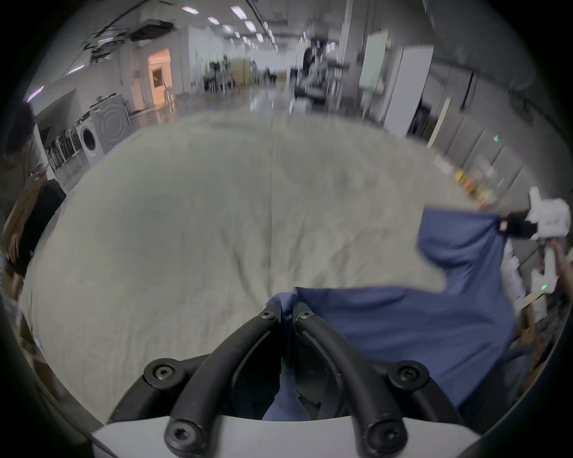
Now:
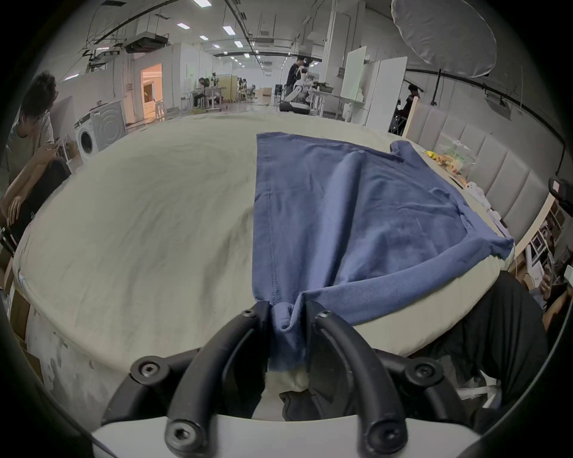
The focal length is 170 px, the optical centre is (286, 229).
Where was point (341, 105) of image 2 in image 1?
[359, 94]
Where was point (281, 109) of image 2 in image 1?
[296, 95]
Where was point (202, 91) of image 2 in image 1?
[213, 76]
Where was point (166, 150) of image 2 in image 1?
[140, 202]
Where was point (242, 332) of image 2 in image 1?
on the gripper
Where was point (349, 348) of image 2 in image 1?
on the gripper
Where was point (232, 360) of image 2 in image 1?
on the gripper
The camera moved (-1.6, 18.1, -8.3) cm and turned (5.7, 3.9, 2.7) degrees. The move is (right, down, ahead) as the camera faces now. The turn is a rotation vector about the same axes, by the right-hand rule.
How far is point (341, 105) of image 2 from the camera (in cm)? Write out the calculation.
Match in image 1: (359, 94)
Lens distortion: too large to triangulate
Depth ≈ 394.1 cm
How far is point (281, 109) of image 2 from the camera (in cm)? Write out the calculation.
Match in image 1: (296, 95)
Lens distortion: too large to triangulate
Depth ≈ 324.6 cm
